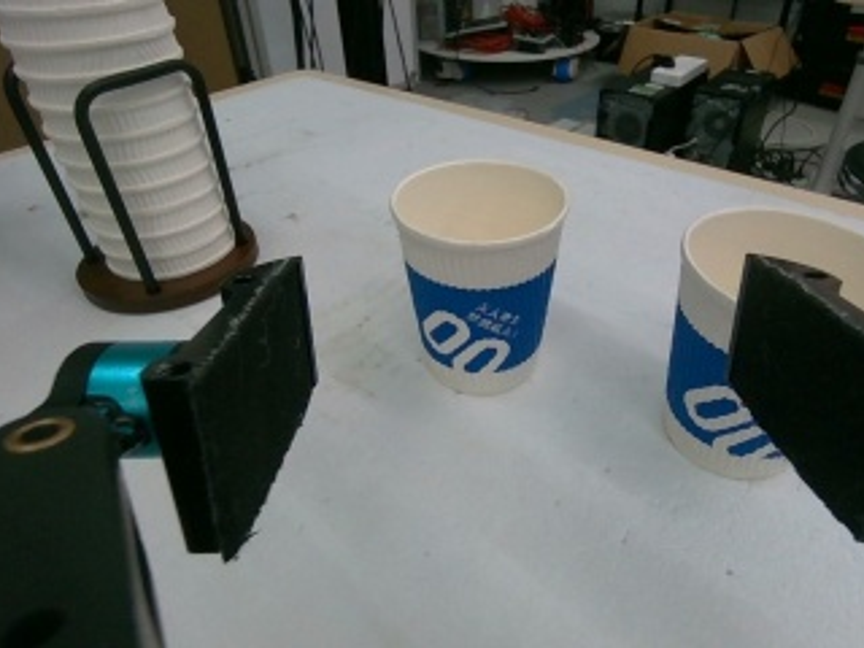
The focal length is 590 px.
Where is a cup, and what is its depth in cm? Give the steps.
Location: (476, 209)
Endpoints: (479, 160), (479, 392)
Span in pixels = 392 - 160 = 232 px
Actual span ≈ 11.0 cm
Depth = focal length · actual span / span in pixels = 590 · 11.0 / 232 = 28.0 cm
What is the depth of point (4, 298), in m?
0.355
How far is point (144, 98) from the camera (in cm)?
29.3
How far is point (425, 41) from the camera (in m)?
2.958
